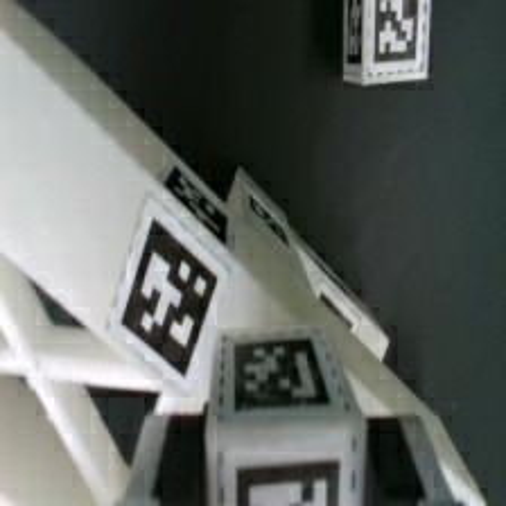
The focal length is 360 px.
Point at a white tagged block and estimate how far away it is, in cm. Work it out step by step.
Position in the image: (385, 41)
Edge pixels: (344, 42), (428, 42)
Size in pixels = 428 − 344 = 84 px
True size ≈ 3.9 cm
Depth = focal length × true size / size in pixels = 360 × 3.9 / 84 = 16.7 cm
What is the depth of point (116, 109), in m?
0.106
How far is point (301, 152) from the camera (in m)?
0.199
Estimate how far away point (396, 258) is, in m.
0.215
